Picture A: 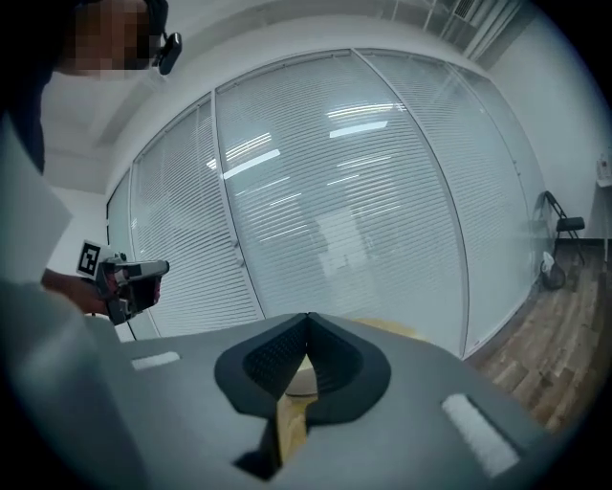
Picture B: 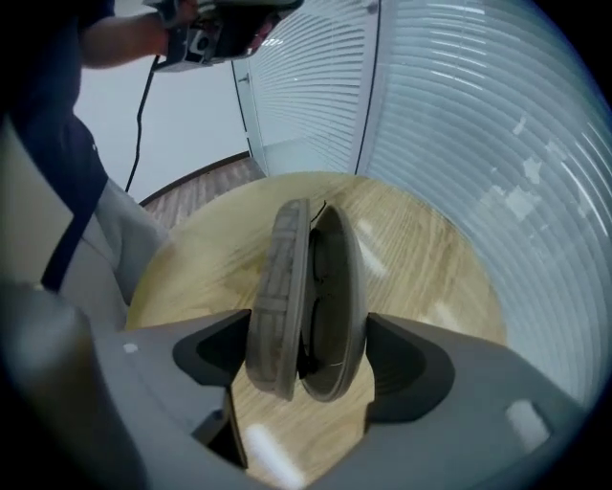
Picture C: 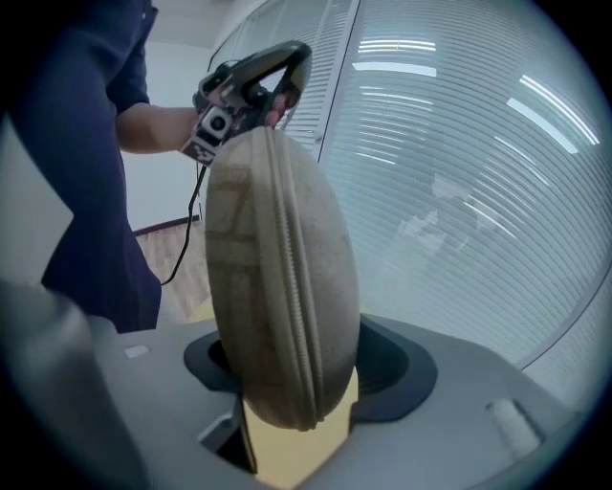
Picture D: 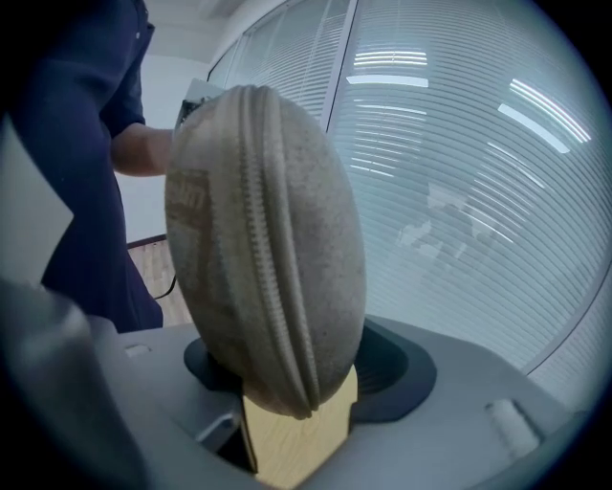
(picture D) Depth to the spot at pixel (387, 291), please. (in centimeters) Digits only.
41.5
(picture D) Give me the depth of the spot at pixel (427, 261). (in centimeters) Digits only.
32.2
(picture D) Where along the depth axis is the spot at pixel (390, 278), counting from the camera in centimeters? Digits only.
40.2
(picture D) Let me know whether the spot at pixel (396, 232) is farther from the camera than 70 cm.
No.
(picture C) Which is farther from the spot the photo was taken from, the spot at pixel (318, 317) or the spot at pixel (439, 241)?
spot at pixel (439, 241)
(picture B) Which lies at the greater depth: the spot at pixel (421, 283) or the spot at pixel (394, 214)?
spot at pixel (394, 214)
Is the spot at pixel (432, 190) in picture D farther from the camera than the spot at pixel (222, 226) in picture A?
No.
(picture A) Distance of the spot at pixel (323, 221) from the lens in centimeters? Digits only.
63.0
